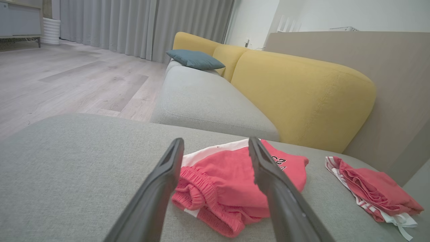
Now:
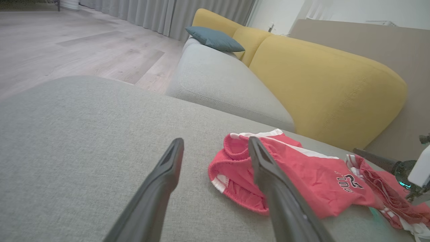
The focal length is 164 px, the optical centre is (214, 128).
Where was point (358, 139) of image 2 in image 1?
[340, 139]
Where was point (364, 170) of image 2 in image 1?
[343, 170]
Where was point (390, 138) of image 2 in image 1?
[369, 133]
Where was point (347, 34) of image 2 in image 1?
[315, 43]
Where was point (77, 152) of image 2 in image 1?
[63, 193]
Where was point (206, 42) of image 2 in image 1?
[187, 63]
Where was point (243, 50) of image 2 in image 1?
[223, 67]
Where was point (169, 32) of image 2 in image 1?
[151, 56]
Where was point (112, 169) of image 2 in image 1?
[97, 206]
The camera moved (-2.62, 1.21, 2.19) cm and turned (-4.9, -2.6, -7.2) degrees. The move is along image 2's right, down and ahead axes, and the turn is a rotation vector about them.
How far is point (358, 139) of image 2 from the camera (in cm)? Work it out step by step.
Match in image 1: (340, 139)
Lens distortion: too large to triangulate
Depth by eye: about 68.1 cm
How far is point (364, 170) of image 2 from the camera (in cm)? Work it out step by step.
Match in image 1: (343, 170)
Lens distortion: too large to triangulate
Depth by eye: about 36.3 cm
